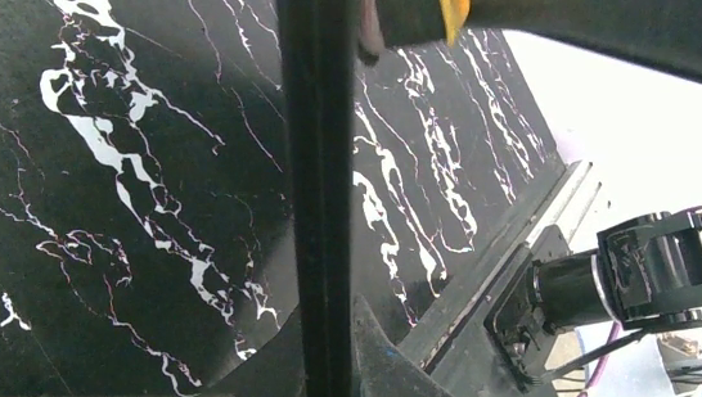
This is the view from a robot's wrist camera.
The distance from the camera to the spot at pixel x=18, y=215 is eight inches.
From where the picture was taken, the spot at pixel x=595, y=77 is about twenty-seven inches away.
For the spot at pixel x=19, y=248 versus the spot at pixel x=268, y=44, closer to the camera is the spot at pixel x=19, y=248.
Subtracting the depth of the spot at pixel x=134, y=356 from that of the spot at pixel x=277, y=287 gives three inches.
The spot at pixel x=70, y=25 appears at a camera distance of ten inches.
